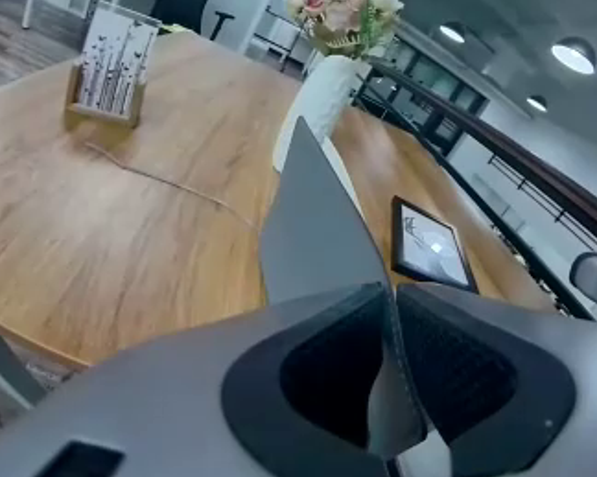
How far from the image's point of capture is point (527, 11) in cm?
229.8

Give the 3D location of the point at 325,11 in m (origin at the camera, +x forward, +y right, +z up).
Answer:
(0.276, 0.017, 0.281)

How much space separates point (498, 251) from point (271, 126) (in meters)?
0.586

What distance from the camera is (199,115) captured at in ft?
1.520

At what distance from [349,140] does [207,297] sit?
0.563 m

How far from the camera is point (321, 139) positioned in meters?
0.398

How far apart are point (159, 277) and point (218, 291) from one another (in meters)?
0.051

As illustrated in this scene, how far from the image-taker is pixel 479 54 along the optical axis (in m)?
3.835

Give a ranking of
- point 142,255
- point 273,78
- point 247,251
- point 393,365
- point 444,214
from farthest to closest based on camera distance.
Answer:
point 273,78 → point 444,214 → point 247,251 → point 142,255 → point 393,365

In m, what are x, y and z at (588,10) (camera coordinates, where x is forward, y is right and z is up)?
(1.375, 3.462, 2.644)

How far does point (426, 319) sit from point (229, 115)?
525 millimetres

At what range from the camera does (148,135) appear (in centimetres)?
36.8

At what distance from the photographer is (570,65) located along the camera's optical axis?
1638 millimetres

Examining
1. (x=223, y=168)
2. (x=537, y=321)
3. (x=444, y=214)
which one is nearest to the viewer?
(x=537, y=321)

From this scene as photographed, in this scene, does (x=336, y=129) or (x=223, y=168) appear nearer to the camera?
(x=223, y=168)

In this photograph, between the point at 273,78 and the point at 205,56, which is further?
the point at 273,78

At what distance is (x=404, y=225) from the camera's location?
460 millimetres

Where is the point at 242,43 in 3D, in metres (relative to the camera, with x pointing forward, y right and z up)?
(2.650, -0.749, 2.069)

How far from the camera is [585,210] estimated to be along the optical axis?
0.448m

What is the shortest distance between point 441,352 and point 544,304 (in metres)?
0.570

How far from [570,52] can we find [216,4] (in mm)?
3874

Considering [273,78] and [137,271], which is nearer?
[137,271]

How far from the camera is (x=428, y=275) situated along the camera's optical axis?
14.82 inches
